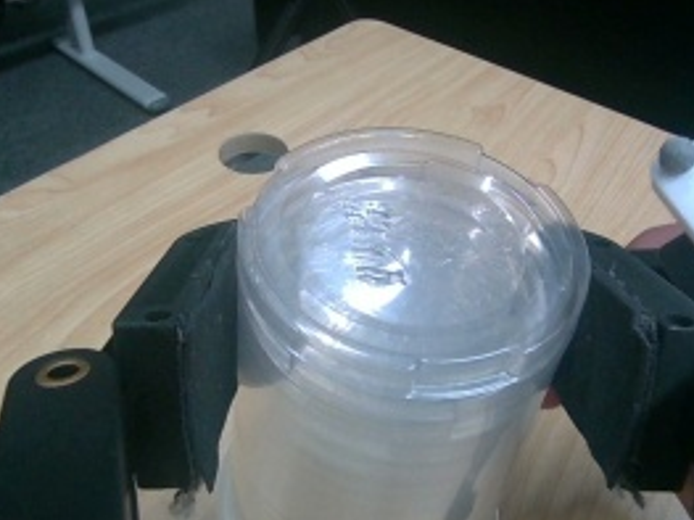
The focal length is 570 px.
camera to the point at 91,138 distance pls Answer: About 5 feet from the camera.
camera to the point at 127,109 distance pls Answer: Its depth is about 5 feet.
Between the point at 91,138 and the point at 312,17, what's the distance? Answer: The distance is about 2 feet.
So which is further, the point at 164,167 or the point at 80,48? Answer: The point at 80,48 is farther.
